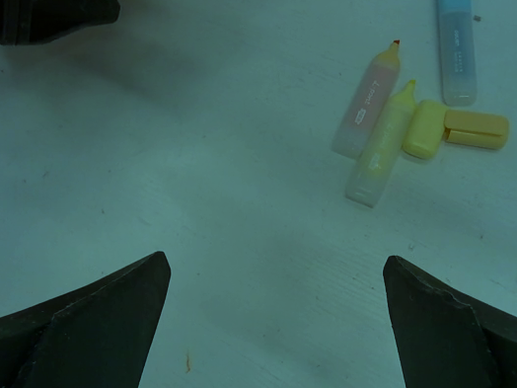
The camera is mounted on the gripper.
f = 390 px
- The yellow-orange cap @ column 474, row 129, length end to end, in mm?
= 43
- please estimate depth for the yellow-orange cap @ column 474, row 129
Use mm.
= 265
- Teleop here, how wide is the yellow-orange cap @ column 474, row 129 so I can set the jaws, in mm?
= 24
